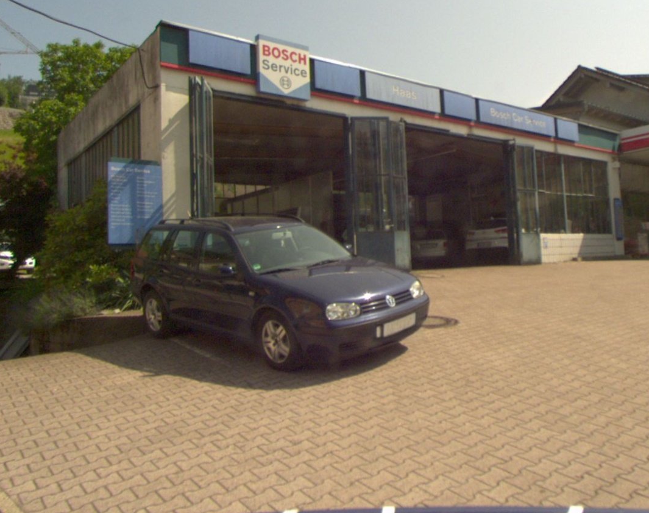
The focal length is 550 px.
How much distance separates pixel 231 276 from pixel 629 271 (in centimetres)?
1186

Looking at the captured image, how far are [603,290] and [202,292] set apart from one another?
8266 millimetres

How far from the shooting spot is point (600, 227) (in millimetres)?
20378

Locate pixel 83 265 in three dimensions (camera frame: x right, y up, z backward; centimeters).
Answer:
(-417, -12, -1037)

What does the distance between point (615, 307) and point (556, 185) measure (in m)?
13.1

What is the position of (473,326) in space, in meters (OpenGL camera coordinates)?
(2.12, -0.96, -7.60)

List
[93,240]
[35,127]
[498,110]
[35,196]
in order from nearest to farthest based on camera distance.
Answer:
1. [93,240]
2. [498,110]
3. [35,196]
4. [35,127]

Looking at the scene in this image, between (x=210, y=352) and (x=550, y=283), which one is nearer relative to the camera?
(x=210, y=352)

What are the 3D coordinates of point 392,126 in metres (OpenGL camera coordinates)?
(1.70, 3.15, -13.25)

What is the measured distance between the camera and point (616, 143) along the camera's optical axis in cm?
1955

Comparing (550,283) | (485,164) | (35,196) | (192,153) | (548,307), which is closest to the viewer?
(548,307)

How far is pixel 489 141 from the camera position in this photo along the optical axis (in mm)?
15411

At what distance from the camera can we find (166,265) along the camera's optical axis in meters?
7.07

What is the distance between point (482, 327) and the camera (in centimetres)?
749

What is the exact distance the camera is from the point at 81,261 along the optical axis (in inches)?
409

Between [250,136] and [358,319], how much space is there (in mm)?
10979

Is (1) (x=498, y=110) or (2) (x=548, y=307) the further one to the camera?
(1) (x=498, y=110)

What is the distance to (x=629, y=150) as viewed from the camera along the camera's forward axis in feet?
63.6

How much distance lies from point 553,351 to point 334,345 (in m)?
2.80

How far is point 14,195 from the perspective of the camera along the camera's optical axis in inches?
651

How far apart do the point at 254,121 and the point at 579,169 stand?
1376 centimetres

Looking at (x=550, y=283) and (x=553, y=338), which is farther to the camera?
(x=550, y=283)

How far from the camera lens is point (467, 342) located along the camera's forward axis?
261 inches
